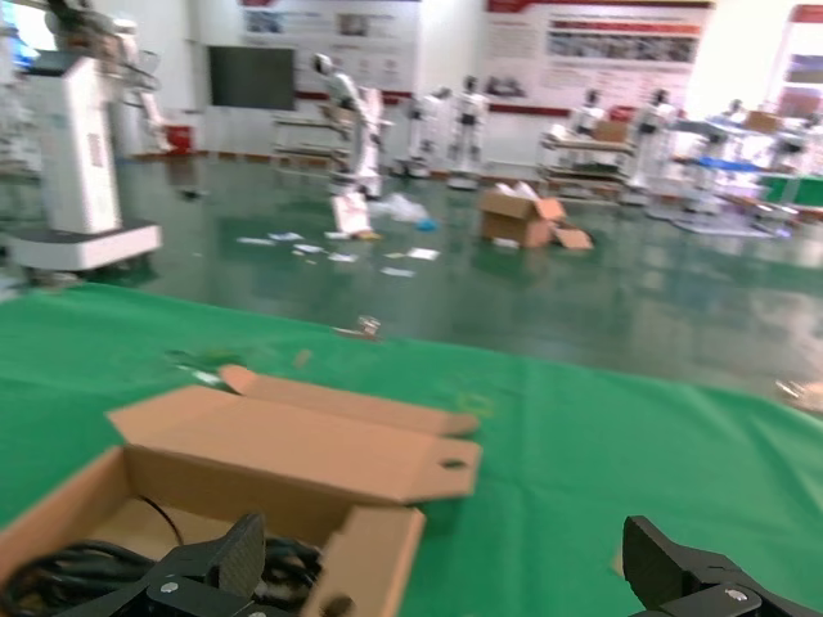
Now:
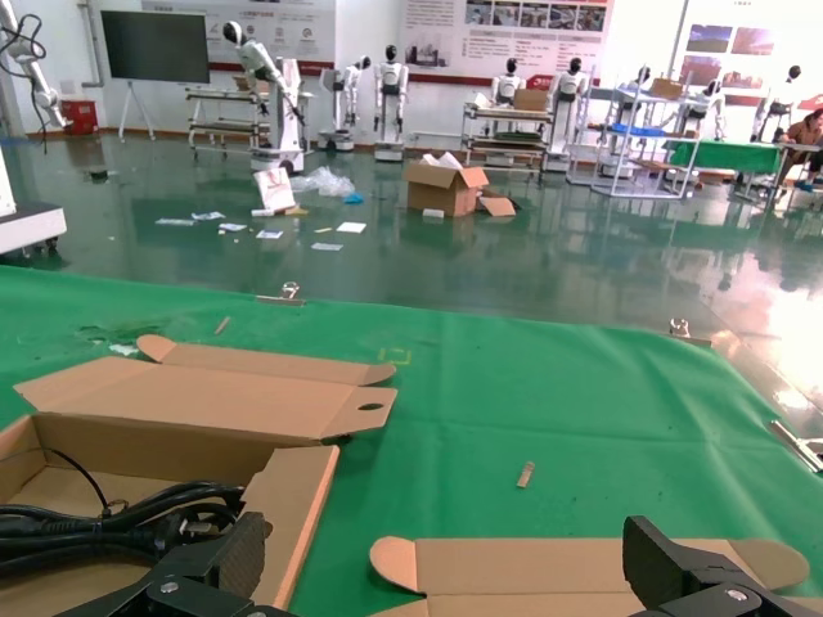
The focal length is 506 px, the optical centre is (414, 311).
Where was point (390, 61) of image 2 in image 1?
[469, 91]
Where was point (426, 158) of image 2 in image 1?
[501, 188]
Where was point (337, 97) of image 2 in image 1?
[415, 125]
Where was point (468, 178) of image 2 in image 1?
[543, 208]
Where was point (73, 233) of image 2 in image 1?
[165, 248]
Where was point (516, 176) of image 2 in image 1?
[592, 208]
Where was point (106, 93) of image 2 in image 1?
[204, 119]
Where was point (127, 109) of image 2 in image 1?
[221, 134]
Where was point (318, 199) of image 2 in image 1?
[391, 225]
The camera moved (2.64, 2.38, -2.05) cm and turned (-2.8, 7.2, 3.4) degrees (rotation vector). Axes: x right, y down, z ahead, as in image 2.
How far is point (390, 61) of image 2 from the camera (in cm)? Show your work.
Match in image 1: (469, 91)
Lens distortion: small
Corrected for the turn = (469, 91) rotated by (2.8, -7.2, -3.4) degrees = (392, 61)
Disparity in x = 392 - 390 = 2 px, too small to triangulate
Depth by eye ≈ 543.9 cm
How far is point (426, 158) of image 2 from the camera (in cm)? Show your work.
Match in image 1: (501, 188)
Lens distortion: small
Corrected for the turn = (501, 188) rotated by (2.8, -7.2, -3.4) degrees = (429, 160)
Disparity in x = 429 - 426 = 3 px, too small to triangulate
Depth by eye ≈ 419.7 cm
